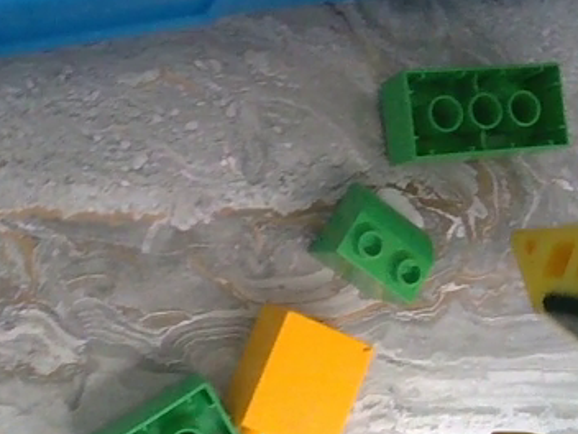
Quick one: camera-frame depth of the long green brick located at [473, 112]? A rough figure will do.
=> 25 cm
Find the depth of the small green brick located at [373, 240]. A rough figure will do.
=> 21 cm
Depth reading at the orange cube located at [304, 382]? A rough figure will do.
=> 20 cm
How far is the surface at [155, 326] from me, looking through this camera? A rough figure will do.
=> 22 cm
